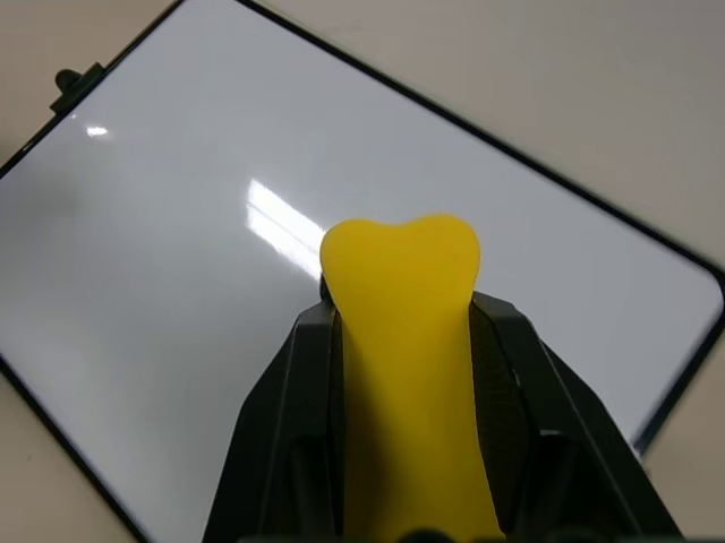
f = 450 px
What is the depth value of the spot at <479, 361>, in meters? 0.09
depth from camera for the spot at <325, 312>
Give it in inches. 4
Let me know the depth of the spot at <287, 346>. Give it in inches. 3
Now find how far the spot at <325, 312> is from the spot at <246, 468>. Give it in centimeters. 4
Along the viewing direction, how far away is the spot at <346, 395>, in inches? 4
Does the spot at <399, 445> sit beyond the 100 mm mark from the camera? No.
